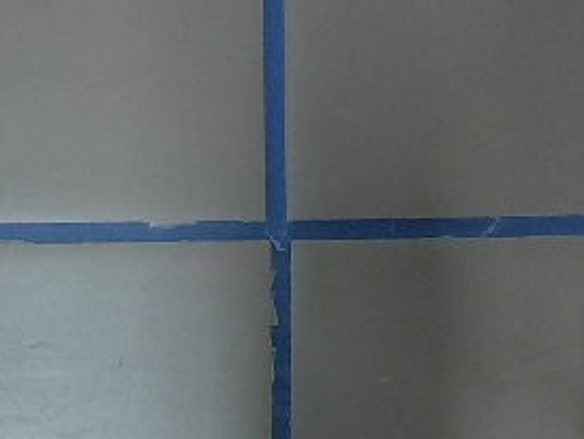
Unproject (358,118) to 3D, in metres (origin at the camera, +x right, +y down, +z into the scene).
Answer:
(0.032, -0.049, 0.490)

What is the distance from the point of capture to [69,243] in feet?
1.566

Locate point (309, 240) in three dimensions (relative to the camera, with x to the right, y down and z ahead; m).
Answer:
(0.008, 0.011, 0.488)

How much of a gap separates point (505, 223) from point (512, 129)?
46 mm

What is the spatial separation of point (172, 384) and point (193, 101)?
0.139 meters

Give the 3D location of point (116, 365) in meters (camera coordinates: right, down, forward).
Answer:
(-0.086, 0.072, 0.480)

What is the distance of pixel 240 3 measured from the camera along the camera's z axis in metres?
0.484

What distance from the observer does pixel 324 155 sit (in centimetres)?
48.8

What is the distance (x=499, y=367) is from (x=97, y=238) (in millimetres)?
208

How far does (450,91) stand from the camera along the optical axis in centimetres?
49.4

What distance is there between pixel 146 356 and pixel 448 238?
0.159 metres

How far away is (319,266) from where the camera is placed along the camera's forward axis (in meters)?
0.489

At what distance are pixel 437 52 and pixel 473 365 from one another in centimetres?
15.3

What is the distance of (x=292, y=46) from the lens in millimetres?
486

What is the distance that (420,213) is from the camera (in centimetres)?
49.3

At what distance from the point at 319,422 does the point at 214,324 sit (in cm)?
7.1

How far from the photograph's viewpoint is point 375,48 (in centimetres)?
49.0

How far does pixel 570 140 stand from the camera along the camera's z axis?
50.0 cm
